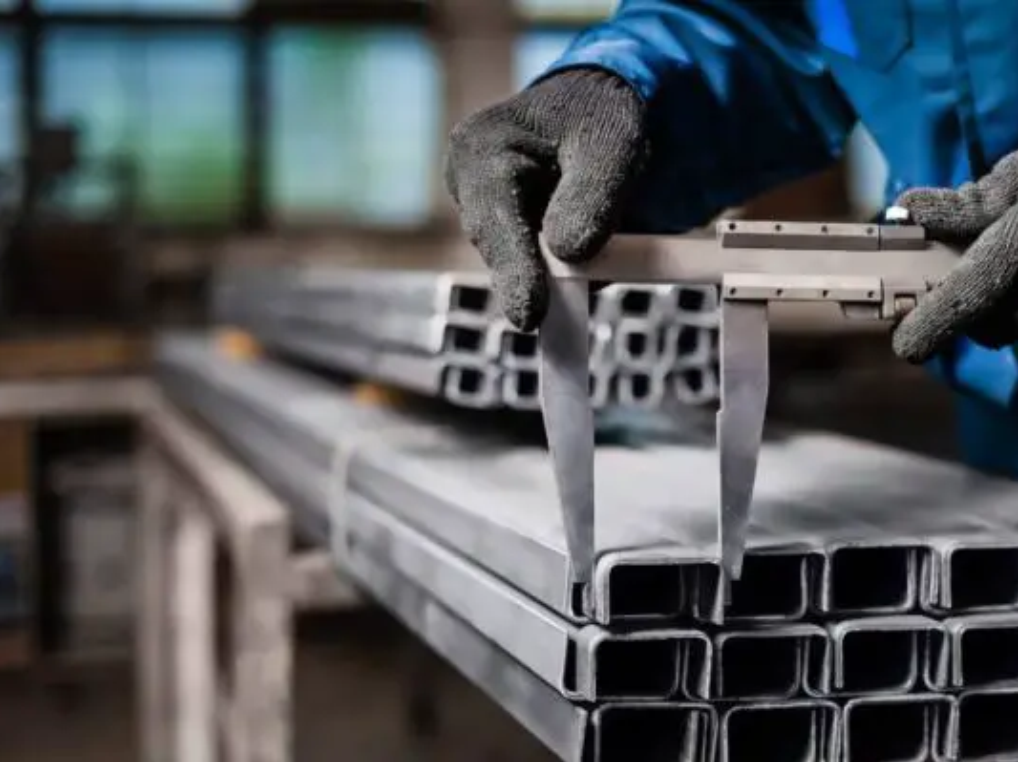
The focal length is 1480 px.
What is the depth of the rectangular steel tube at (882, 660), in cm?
79.4
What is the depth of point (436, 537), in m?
0.781
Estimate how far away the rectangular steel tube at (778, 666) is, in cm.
78.2
